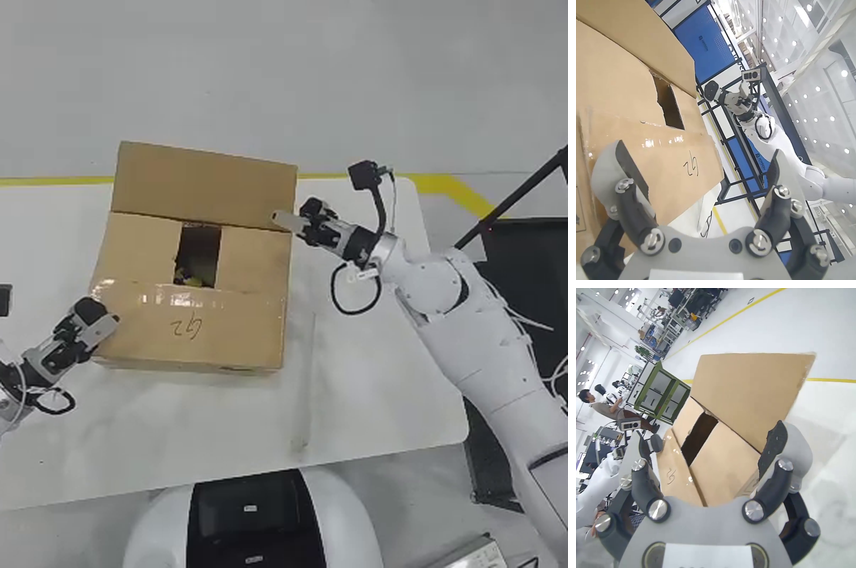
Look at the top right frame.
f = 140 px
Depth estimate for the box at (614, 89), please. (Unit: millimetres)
147 millimetres
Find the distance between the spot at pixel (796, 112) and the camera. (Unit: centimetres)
667.5 centimetres
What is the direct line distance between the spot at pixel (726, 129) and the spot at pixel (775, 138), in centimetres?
270.3 centimetres
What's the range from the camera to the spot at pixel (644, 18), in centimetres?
23.1 centimetres
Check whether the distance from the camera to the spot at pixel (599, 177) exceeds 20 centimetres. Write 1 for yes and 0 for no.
0
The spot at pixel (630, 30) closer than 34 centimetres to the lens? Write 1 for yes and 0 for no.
1
